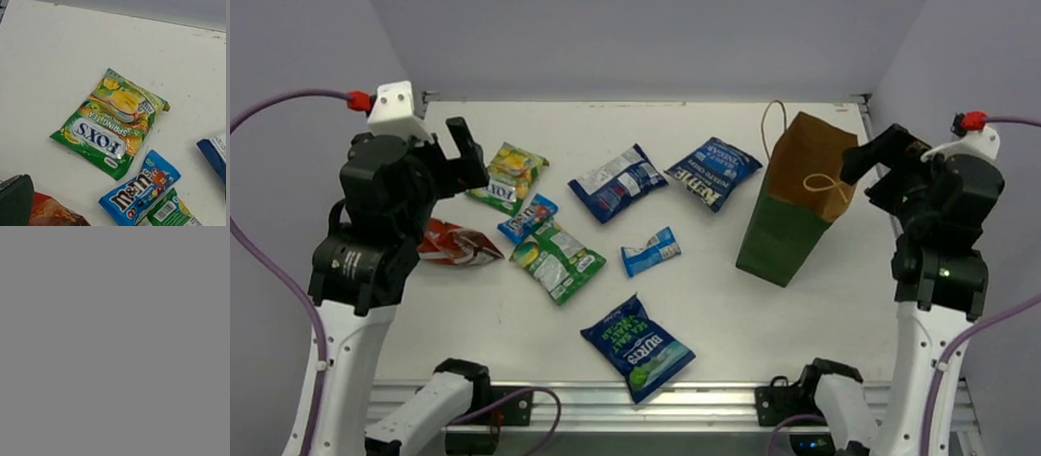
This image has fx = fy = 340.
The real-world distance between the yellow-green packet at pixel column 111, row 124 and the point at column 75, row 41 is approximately 0.203 m.
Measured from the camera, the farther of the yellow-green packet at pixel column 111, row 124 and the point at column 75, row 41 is the point at column 75, row 41.
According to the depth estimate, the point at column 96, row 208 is 0.509 m from the camera.
